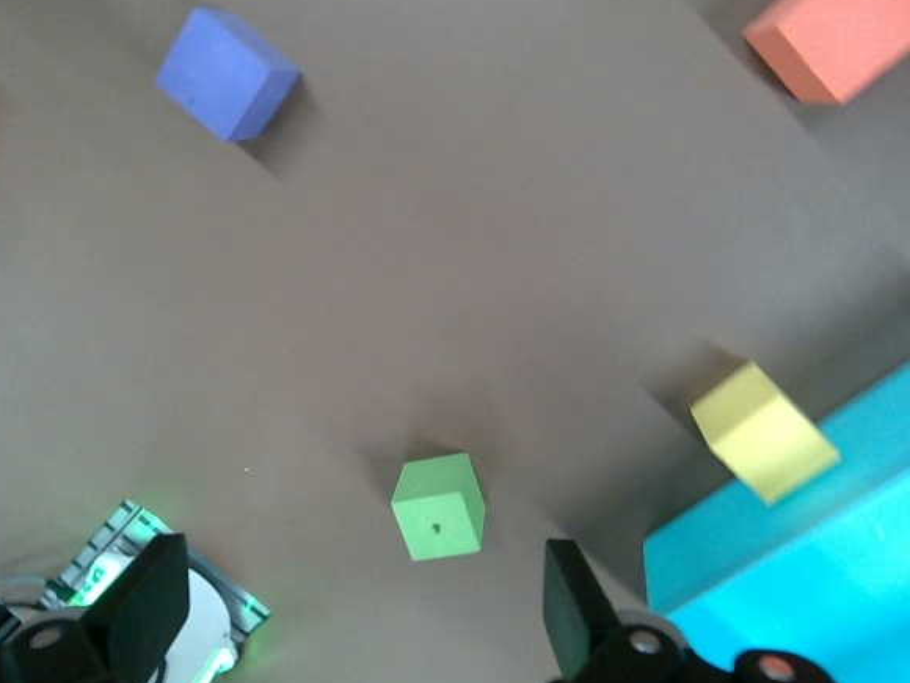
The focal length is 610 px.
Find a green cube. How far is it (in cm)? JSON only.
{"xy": [438, 506], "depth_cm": 49.0}
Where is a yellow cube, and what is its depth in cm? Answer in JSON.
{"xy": [763, 430], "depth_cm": 42.0}
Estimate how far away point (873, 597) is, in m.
0.515
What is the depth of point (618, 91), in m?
0.415
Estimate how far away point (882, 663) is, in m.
0.524
